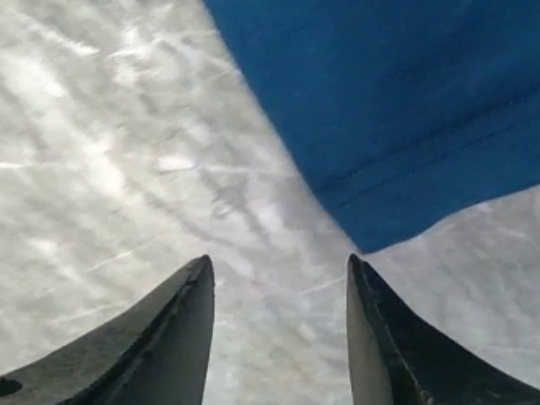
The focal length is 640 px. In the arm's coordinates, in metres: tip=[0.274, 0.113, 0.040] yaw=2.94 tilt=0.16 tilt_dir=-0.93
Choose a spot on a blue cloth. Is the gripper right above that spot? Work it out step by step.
Blue cloth: at (471, 7)
Where the gripper would land: (293, 186)
Offset right in the image: about 0.037 m
Offset up in the image: about 0.055 m
Image right, in the arm's axes = (cos(yaw), sin(yaw)) = (cos(2.94), sin(2.94)) = (-0.980, 0.200)
Image up, in the arm's axes = (-sin(yaw), cos(yaw)) = (-0.200, -0.980)
Move = offset right * image right + offset up * image up = 0.037 * (-0.980, 0.200) + 0.055 * (-0.200, -0.980) = (-0.047, -0.046) m
Target = tip + move = (0.274, 0.113) + (-0.047, -0.046) = (0.227, 0.067) m
Distance to move = sqrt((-0.047)^2 + (-0.046)^2) = 0.066 m
Lined up (within 0.02 m)? 0.066 >= 0.02, so no
